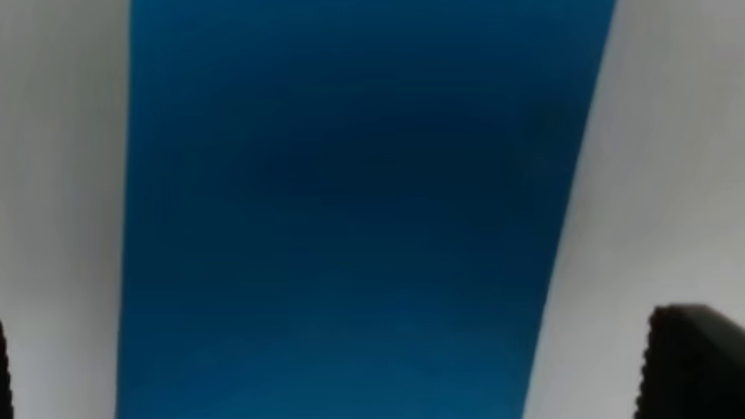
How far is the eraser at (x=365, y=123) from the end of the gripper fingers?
approx. 3 cm
